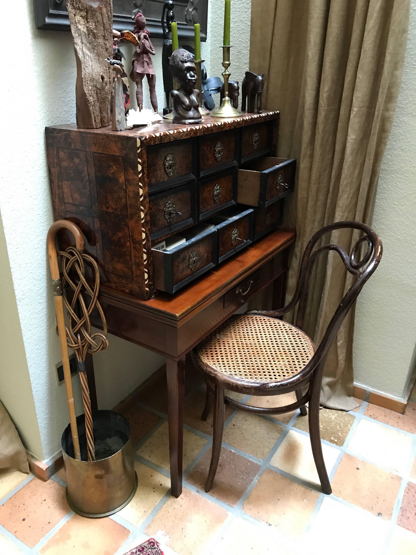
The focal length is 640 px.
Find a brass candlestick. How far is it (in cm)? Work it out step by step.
Position in the image: (226, 100)
Endpoints: (226, 46), (226, 117)
Size in pixels = 117 - 46 = 71 px
Physical size ≈ 20.4 cm
Depth = focal length · physical size / size in pixels = 640 · 20.4 / 71 = 183.9 cm
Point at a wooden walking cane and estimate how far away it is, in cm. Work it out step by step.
Position in the image: (62, 316)
Endpoints: (59, 220), (77, 459)
Size in pixels = √((77 - 59)² + (459 - 220)²) = 240 px
Physical size ≈ 63.0 cm
Depth = focal length · physical size / size in pixels = 640 · 63.0 / 240 = 168.0 cm
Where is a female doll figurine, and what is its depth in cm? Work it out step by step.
Position in the image: (143, 62)
Endpoints: (140, 11), (156, 111)
Size in pixels = √((156 - 140)² + (111 - 11)²) = 101 px
Physical size ≈ 27.5 cm
Depth = focal length · physical size / size in pixels = 640 · 27.5 / 101 = 174.3 cm
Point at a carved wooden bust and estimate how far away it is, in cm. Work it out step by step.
Position in the image: (185, 89)
Endpoints: (181, 48), (187, 122)
Size in pixels = √((187 - 181)² + (122 - 48)²) = 74 px
Physical size ≈ 19.0 cm
Depth = focal length · physical size / size in pixels = 640 · 19.0 / 74 = 164.3 cm
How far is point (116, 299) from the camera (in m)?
1.645
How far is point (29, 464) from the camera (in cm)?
190.8
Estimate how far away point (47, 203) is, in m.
1.669
